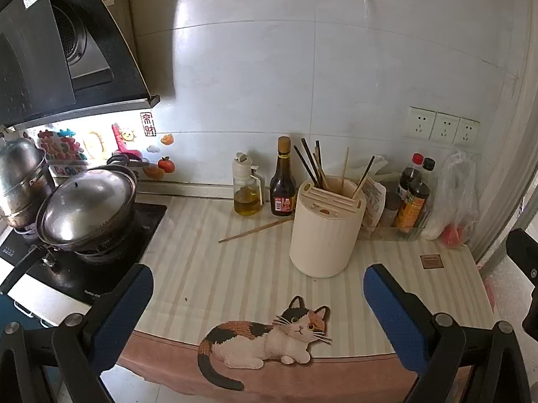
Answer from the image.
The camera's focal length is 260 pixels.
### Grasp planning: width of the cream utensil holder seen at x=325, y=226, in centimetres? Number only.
14.5

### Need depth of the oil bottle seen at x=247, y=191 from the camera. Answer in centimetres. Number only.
73.2

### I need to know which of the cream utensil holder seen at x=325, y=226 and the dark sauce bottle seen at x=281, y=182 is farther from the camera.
dark sauce bottle

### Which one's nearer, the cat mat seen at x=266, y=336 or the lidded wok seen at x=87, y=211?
cat mat

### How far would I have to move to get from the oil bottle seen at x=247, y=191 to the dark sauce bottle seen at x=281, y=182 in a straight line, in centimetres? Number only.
10.3

